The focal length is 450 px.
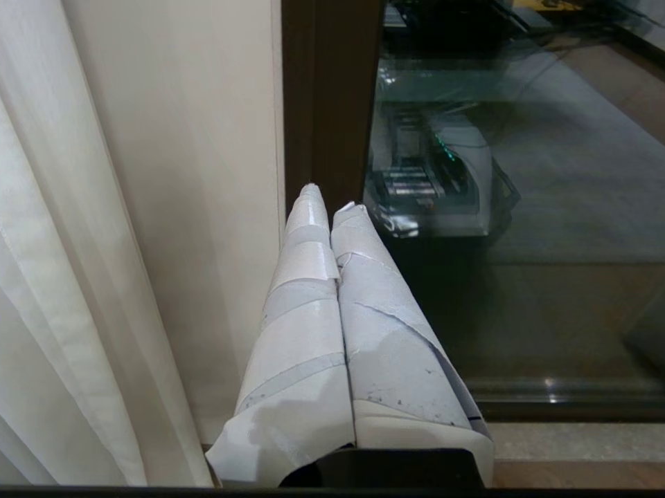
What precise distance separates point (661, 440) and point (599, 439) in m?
0.141

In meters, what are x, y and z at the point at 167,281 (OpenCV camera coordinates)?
(-0.213, 0.043, 0.560)

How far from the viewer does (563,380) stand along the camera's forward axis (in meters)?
1.069

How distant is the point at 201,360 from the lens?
0.696m

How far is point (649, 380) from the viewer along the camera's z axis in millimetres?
1071

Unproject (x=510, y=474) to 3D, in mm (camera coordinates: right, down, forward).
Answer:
(371, 476, 969)

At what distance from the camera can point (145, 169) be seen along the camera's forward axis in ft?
1.470

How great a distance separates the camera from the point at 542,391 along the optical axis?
1.058 meters

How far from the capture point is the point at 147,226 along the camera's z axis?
19.57 inches

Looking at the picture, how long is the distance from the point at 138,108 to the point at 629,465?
1167 mm

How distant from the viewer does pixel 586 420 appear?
1.068 m

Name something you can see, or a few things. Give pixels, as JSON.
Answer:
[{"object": "pale wall strip", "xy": [207, 172]}]

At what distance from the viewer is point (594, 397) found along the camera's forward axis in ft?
3.521
